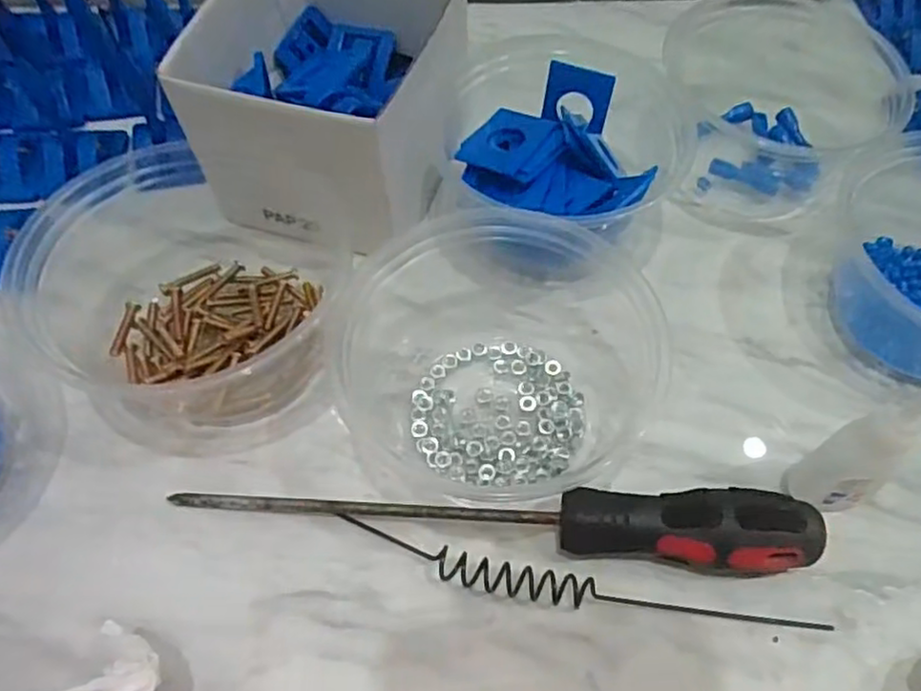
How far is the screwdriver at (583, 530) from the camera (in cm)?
25.1
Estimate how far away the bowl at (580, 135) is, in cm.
33.3
